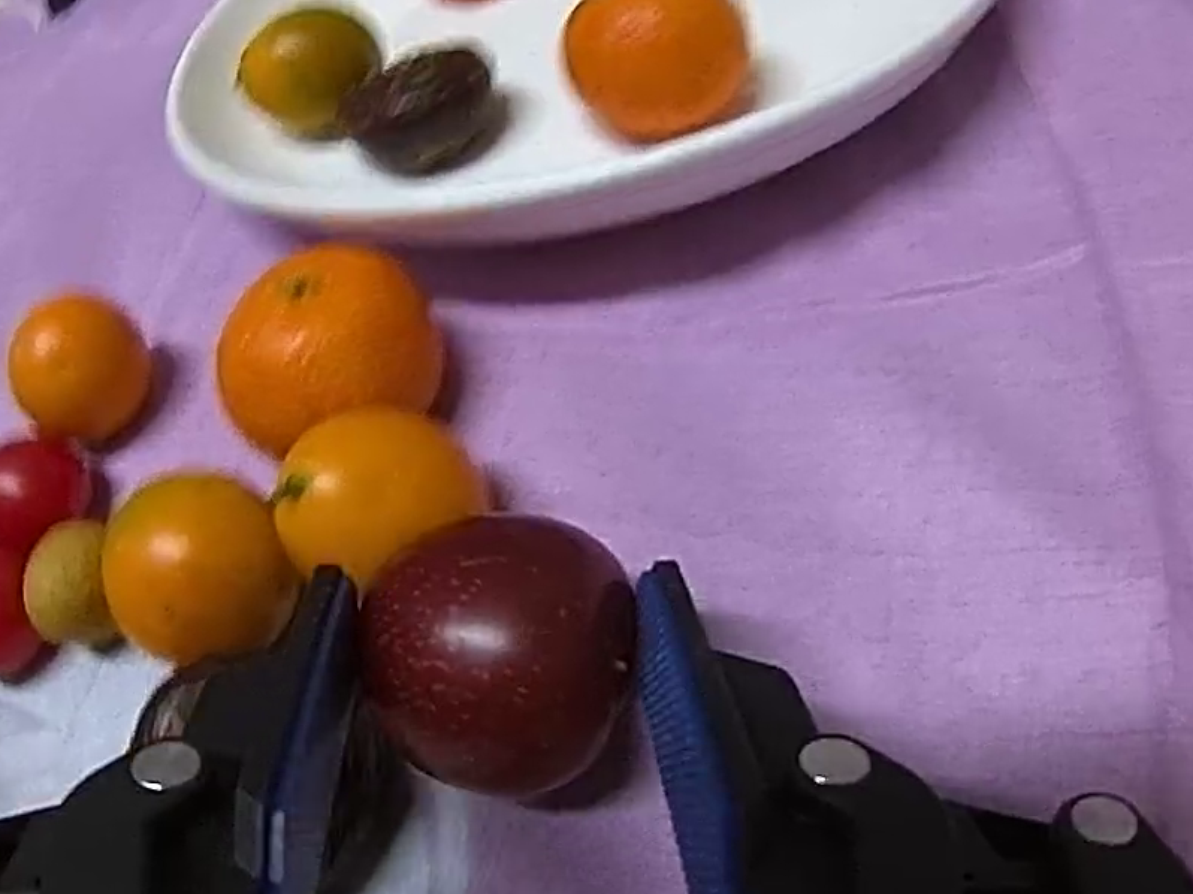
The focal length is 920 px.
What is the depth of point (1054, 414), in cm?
13.6
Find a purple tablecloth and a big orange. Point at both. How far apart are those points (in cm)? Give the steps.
Purple tablecloth: pixel (1190, 429), depth ≈ 12.2 cm
Big orange: pixel (331, 347), depth ≈ 16.2 cm
Difference in the image plane ≈ 14.6 cm
Depth difference = 16.2 - 12.2 = 4.0 cm
Straight-line distance = sqrt(difference in the image plane^2 + depth difference^2) = sqrt(14.6^2 + 4.0^2) = 15.1 cm
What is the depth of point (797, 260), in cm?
18.1
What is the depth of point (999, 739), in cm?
10.8
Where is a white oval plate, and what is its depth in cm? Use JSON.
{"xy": [891, 56], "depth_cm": 15.7}
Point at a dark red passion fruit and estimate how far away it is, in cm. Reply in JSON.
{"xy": [498, 671], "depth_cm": 10.8}
